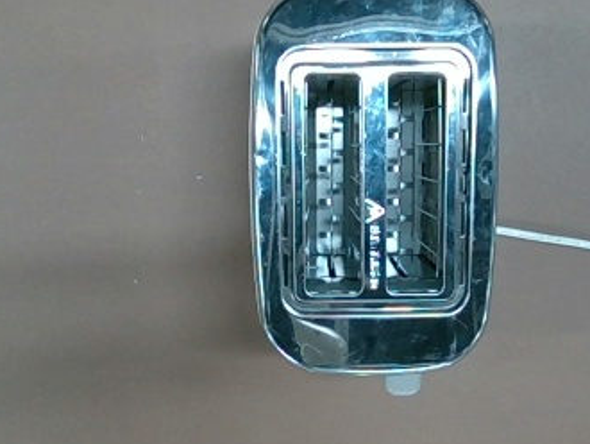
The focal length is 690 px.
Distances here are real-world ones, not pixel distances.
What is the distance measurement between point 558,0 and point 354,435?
425 millimetres

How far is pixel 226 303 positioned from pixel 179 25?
0.804ft

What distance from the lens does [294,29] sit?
0.417 meters

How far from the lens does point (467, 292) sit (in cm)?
44.0

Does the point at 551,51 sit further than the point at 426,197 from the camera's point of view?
Yes

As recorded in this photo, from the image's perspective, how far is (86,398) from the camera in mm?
638

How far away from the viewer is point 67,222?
620 mm

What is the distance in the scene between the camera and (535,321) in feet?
2.034

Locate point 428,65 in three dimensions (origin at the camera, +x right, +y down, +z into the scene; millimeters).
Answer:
(81, -94, 420)

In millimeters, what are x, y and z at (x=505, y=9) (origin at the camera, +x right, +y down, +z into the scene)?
(179, -181, 591)

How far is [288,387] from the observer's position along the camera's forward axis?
633 millimetres

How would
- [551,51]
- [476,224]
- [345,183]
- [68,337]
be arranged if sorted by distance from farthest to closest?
1. [68,337]
2. [551,51]
3. [345,183]
4. [476,224]

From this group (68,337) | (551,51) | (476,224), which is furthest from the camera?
(68,337)

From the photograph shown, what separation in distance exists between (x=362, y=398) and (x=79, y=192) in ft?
1.034

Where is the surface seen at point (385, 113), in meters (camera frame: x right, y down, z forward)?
(0.055, -0.066, 0.425)

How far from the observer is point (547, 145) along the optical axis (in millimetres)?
602

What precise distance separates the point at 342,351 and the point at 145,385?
0.264m

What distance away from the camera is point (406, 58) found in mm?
418

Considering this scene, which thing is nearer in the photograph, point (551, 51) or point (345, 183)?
point (345, 183)

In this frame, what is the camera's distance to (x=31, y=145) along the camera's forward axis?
613mm

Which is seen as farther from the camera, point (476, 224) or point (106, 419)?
point (106, 419)

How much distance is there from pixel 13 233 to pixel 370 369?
0.358 metres

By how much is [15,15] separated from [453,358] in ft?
1.512
